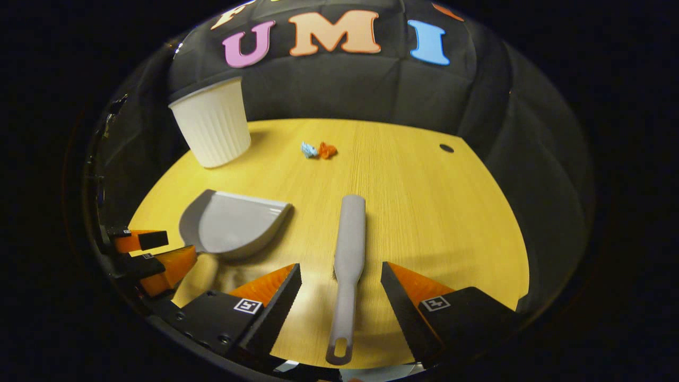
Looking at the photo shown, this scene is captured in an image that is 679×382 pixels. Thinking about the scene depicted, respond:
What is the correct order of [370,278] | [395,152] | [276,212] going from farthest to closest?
[395,152] → [276,212] → [370,278]

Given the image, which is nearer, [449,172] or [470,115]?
[449,172]

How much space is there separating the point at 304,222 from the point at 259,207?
0.332ft

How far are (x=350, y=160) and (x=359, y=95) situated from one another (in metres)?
0.40

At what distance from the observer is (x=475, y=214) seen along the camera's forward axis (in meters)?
0.30

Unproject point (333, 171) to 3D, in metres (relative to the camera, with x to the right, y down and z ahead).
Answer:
(-0.015, -0.061, 0.385)

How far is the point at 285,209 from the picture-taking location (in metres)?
0.29

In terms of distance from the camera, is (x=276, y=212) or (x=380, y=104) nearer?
(x=276, y=212)

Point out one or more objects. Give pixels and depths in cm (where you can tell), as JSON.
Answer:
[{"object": "garbage bin", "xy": [212, 127], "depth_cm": 31.5}, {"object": "broom", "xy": [347, 266]}, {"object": "trash", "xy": [328, 150], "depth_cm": 42.9}]

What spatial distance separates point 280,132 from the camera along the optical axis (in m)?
0.54

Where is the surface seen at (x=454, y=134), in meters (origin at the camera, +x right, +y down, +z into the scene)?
(0.567, -0.341, 0.653)

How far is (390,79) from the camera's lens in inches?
19.96

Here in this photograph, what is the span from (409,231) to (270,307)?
0.26m

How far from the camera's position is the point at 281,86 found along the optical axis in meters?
0.55

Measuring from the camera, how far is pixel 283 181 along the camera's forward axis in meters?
0.36

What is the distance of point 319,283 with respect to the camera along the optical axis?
0.21m

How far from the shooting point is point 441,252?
0.24 metres

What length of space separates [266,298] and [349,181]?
0.31 meters
